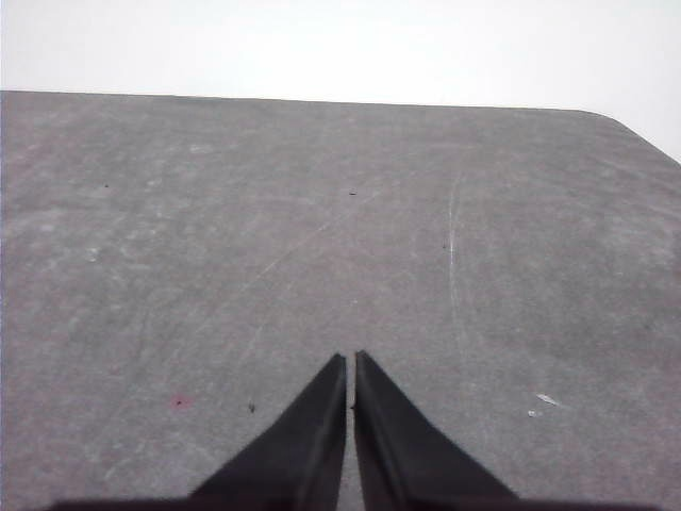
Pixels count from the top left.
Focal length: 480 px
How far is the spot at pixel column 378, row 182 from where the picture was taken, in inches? 18.7 inches
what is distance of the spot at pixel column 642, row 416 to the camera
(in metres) 0.252 metres
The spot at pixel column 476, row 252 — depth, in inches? 14.9 inches
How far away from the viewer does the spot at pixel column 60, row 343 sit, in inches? 10.9 inches
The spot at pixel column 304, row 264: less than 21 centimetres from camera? No
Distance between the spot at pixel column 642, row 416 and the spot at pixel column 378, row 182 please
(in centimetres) 30.0 centimetres
